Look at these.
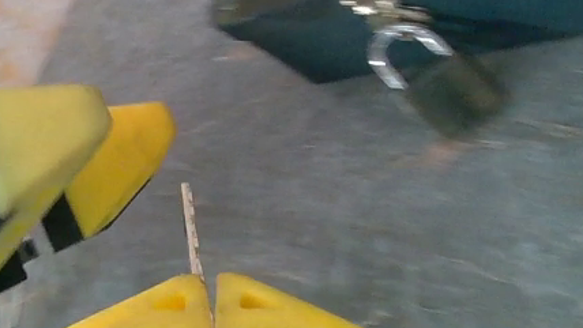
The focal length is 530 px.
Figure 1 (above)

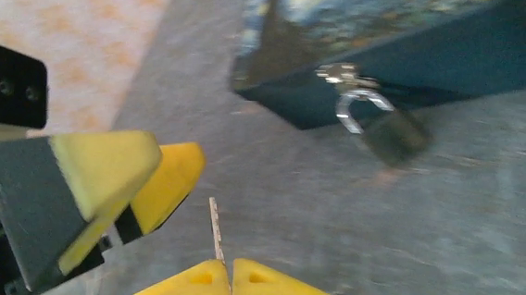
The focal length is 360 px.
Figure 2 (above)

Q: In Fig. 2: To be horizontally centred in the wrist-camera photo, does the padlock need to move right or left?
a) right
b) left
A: b)
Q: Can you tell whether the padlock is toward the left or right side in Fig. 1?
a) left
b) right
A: b)
